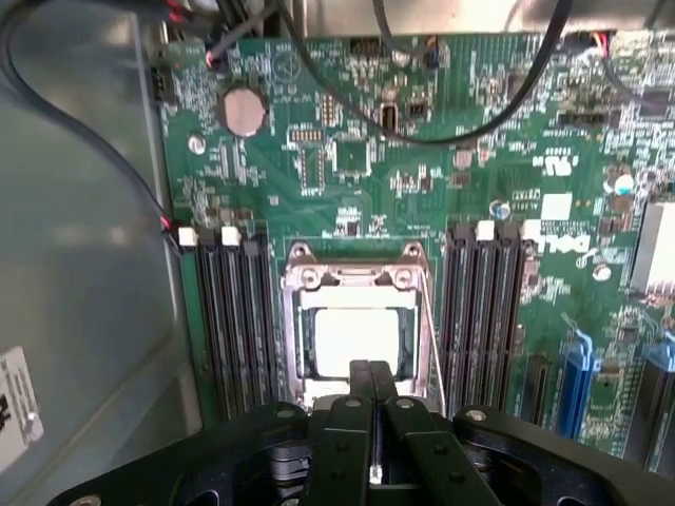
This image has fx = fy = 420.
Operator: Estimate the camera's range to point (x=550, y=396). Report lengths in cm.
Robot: 23 cm
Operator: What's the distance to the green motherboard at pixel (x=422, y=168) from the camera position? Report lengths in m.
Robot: 0.19 m
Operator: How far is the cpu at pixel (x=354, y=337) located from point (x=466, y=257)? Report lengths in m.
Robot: 0.07 m
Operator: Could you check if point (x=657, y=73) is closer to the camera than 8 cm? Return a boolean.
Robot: False
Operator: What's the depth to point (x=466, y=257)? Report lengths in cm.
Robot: 20 cm
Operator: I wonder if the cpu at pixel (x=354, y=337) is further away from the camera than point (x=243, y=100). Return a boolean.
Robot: True
